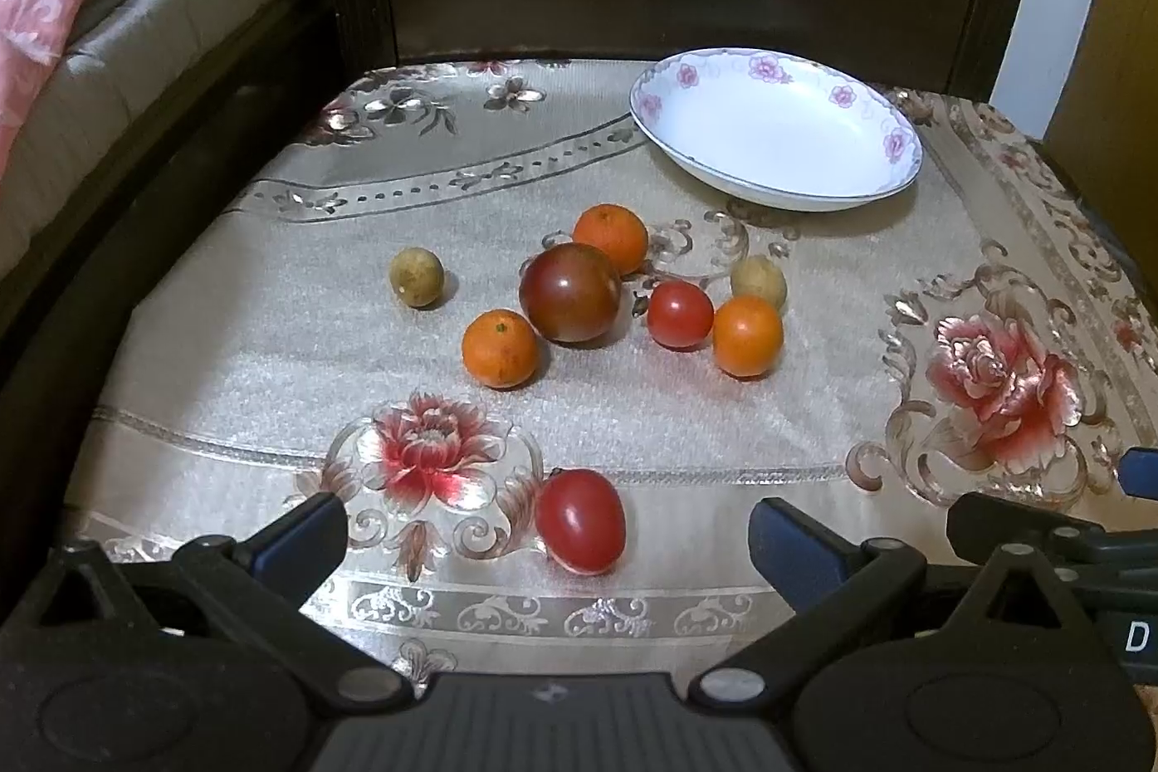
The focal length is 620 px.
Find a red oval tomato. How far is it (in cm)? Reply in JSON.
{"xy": [582, 522], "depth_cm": 18.9}
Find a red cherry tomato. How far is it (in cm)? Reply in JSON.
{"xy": [679, 315], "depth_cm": 24.8}
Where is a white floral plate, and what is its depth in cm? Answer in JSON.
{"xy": [777, 134], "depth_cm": 35.9}
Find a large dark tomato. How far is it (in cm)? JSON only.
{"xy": [571, 294], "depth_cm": 24.3}
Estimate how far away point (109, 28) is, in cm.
20.7
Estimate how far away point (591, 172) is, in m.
0.346
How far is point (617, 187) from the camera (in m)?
0.337
